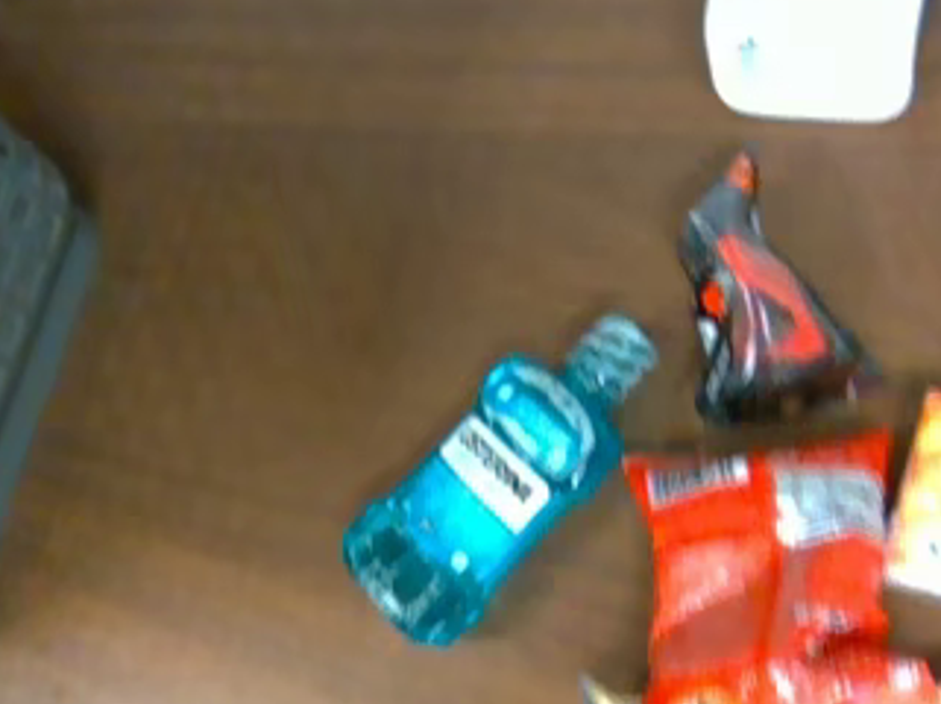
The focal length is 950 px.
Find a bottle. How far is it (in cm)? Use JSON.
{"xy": [438, 541], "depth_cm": 44.1}
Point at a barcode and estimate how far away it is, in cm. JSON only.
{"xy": [684, 482], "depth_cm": 40.4}
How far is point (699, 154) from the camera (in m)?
0.481
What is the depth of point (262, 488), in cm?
53.9
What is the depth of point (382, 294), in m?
0.542
